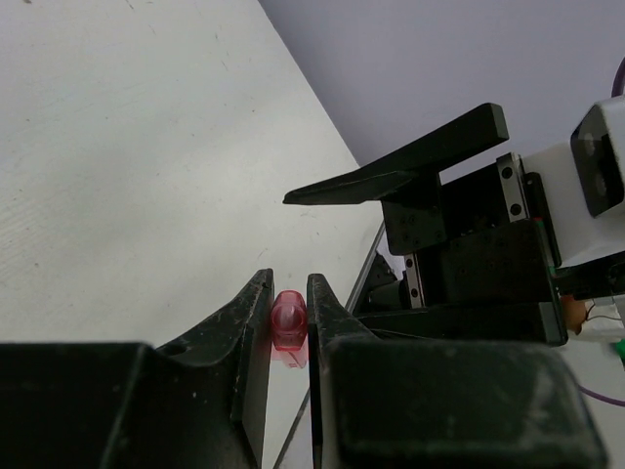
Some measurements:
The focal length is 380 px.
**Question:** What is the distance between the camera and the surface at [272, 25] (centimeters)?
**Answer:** 64.9

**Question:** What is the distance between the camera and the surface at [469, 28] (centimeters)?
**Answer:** 60.1

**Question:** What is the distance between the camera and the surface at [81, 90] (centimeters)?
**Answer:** 35.0

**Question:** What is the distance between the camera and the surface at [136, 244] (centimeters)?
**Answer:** 34.8

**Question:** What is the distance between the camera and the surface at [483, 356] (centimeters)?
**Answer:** 3.4

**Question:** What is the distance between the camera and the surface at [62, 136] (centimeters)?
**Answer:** 32.4

